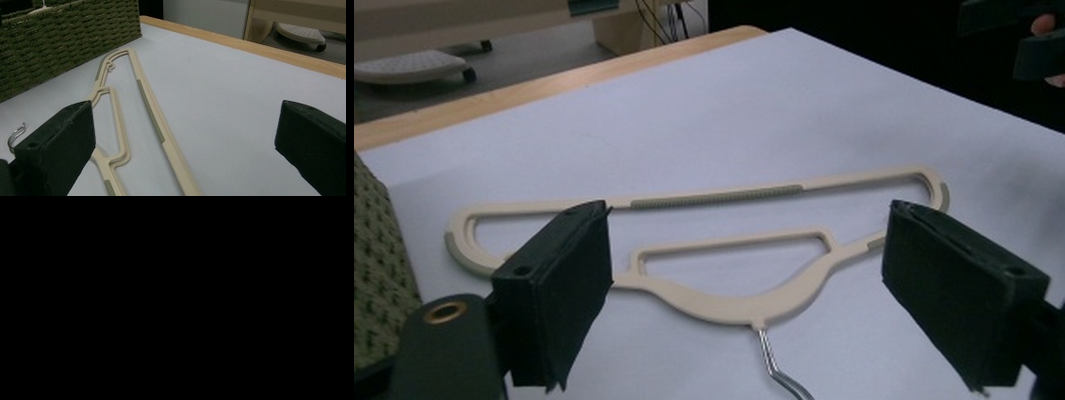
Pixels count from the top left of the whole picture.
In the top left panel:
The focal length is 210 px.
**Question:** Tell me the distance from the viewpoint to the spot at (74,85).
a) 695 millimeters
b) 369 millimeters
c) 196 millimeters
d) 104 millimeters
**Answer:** b

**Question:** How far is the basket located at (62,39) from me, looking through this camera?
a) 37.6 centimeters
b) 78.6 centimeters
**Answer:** a

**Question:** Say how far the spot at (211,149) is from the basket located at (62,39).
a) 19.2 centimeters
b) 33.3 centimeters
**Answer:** b

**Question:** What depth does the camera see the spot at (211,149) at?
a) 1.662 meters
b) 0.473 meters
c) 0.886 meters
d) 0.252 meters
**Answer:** d

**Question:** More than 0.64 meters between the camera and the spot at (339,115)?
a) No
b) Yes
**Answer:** a

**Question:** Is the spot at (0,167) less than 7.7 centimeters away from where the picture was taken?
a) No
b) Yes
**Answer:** b

